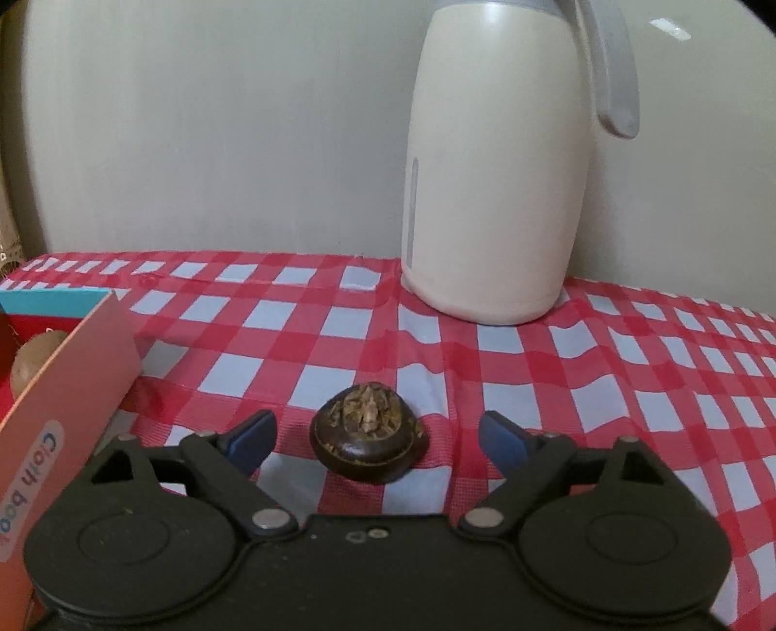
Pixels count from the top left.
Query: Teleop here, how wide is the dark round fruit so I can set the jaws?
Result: 0.041 m.
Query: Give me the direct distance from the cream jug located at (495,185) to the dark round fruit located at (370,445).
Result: 0.149 m.
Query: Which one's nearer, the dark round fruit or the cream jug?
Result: The dark round fruit.
